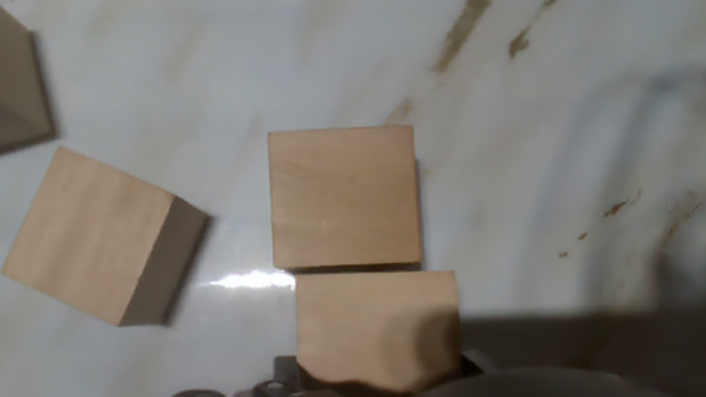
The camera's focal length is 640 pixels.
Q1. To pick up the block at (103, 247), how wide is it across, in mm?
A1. It measures about 65 millimeters.

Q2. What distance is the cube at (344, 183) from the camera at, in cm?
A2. Estimated at 21.8 centimeters.

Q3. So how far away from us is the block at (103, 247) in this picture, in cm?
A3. Its depth is about 22.6 centimeters.

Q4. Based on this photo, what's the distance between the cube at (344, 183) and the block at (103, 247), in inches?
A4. Around 3.4 inches.

